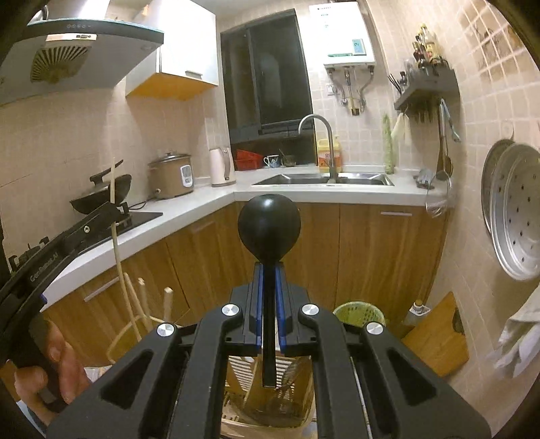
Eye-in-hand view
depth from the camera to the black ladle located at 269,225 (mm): 118
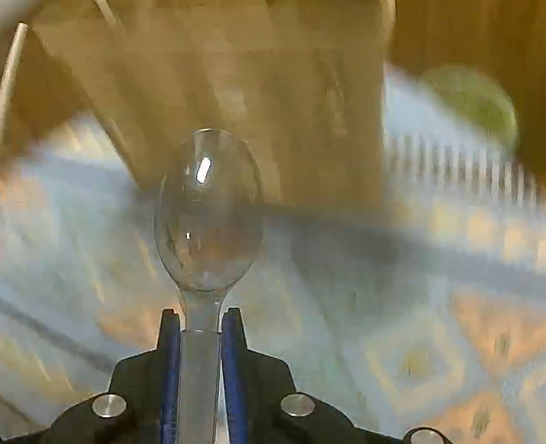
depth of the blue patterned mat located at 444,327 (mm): 229
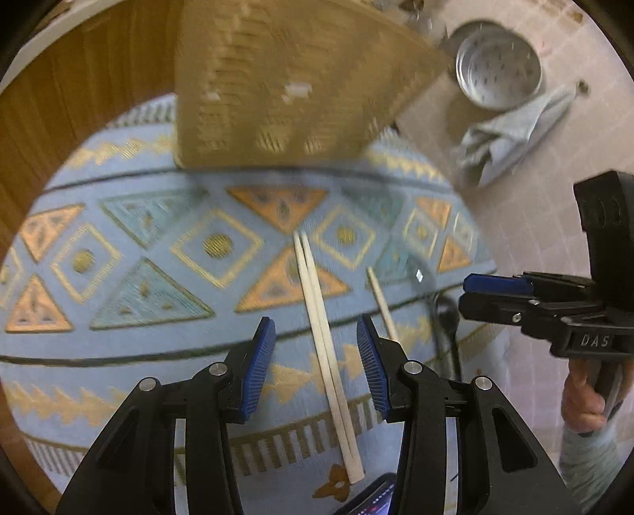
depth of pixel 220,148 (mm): 152
